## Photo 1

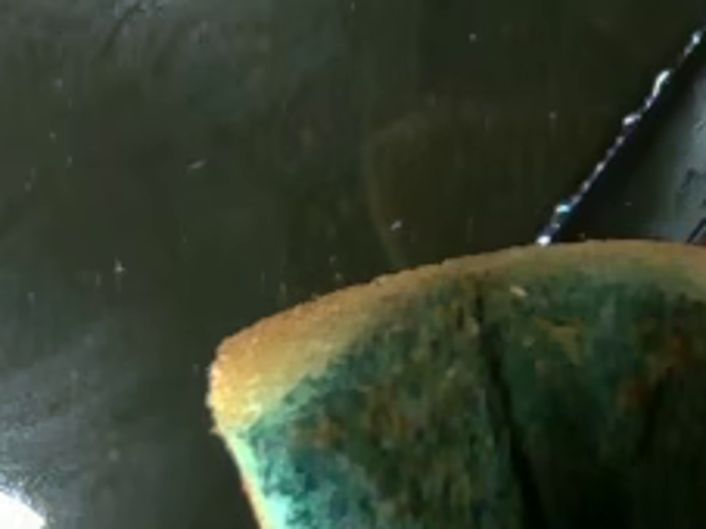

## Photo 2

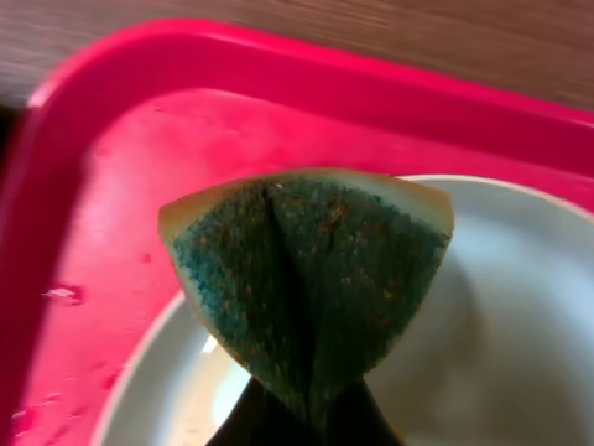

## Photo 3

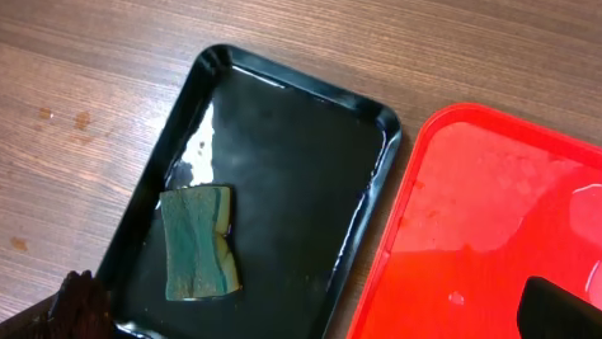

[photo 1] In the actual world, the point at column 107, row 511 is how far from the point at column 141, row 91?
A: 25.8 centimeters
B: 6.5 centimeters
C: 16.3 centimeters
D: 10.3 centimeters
B
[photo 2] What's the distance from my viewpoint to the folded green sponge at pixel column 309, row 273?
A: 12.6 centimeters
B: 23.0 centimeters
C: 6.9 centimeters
C
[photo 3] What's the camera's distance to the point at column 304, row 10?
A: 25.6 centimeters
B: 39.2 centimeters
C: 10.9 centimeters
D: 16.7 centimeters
B
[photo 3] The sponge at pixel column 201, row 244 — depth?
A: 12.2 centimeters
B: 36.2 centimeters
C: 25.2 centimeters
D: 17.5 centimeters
B
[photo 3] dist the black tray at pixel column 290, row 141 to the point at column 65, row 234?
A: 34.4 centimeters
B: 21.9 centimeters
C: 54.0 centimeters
B
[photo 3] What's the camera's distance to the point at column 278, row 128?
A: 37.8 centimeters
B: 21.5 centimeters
A
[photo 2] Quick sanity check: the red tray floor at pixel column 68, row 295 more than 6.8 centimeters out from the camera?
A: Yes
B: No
A
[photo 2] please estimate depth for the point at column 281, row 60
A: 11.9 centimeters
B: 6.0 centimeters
A
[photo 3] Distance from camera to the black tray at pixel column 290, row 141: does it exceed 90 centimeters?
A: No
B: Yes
A
